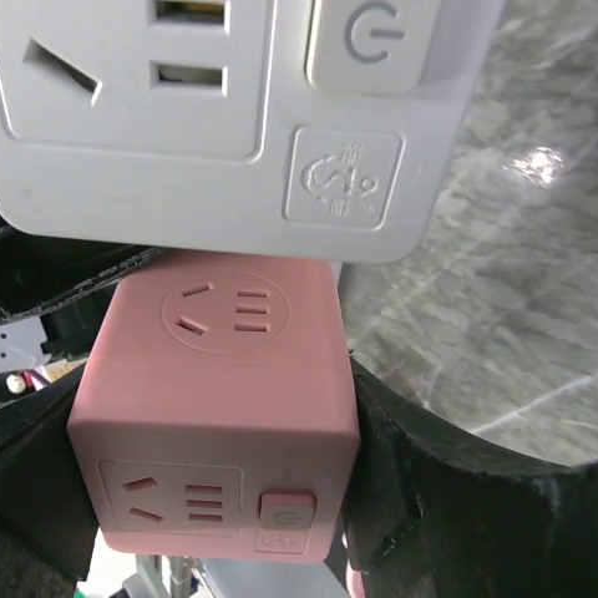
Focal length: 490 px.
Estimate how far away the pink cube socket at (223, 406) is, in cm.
9.8
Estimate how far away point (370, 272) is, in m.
0.297
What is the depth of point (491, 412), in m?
0.255
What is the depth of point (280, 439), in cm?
9.4
